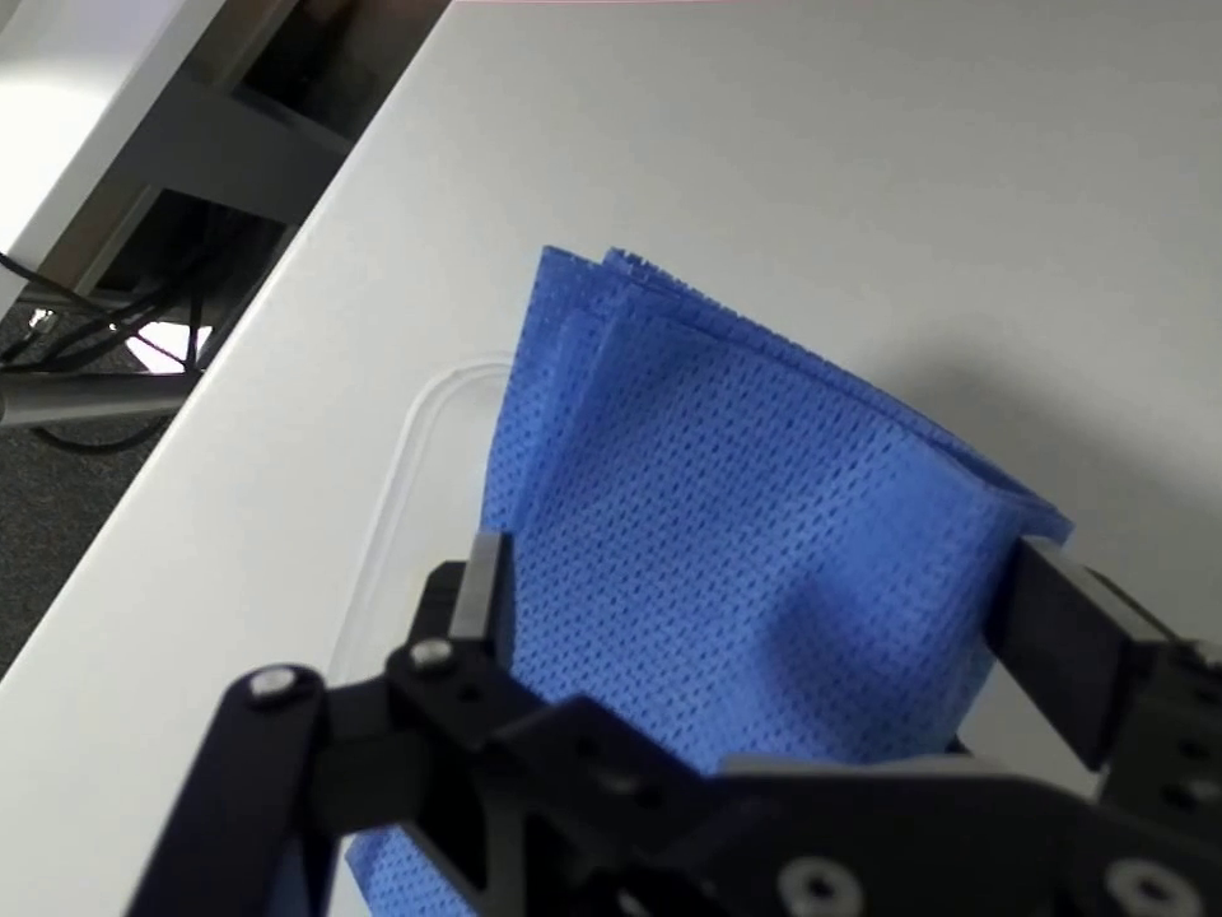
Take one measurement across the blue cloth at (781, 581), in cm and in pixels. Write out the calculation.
Physical size ≈ 11.5 cm
Edge pixels: (497, 427), (978, 688)
Apparent size = √((978 − 497)² + (688 − 427)²) = 547 px
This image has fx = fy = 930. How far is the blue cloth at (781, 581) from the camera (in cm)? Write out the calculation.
Depth = focal length × physical size / apparent size = 930 × 11.5 / 547 = 19.6 cm
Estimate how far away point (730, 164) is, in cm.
25.9
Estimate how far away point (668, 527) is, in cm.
20.2
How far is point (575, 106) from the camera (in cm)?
26.6
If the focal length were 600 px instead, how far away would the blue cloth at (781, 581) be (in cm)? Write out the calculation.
Depth = focal length × physical size / apparent size = 600 × 11.5 / 547 = 12.6 cm
